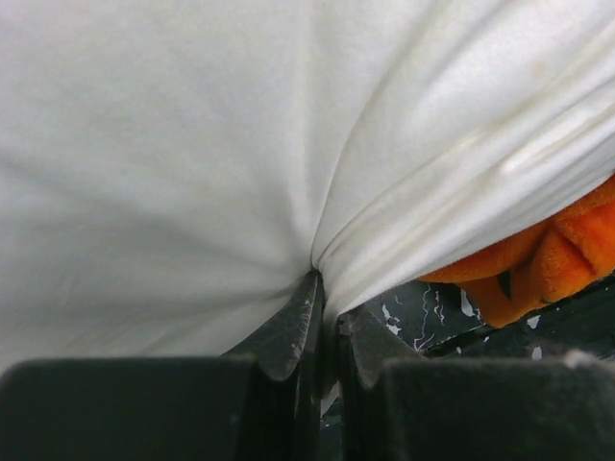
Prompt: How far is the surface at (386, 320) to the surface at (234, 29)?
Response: 9.1in

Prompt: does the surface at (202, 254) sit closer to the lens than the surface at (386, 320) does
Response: yes

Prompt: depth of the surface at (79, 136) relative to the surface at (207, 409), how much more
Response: 5.1in

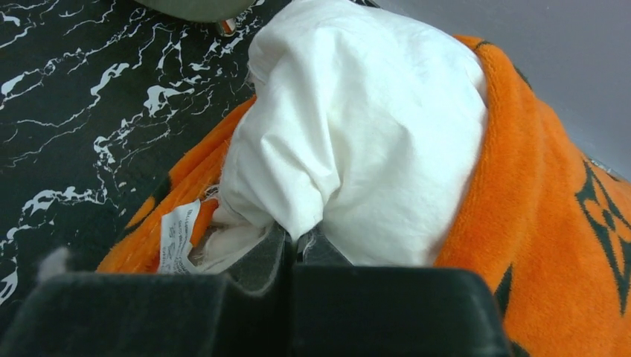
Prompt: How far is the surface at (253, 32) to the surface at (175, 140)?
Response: 7.4in

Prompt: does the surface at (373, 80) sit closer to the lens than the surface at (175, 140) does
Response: yes

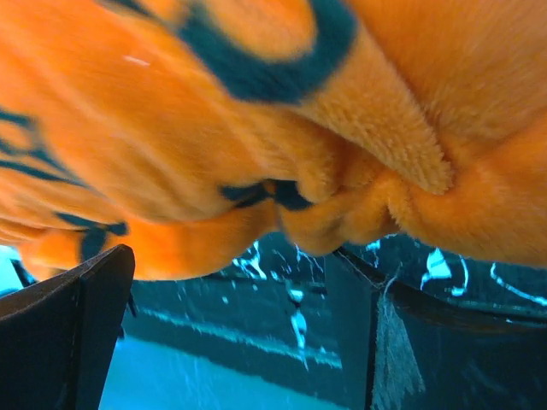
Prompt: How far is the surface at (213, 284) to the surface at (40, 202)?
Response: 9.7in

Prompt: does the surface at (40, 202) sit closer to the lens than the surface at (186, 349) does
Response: yes

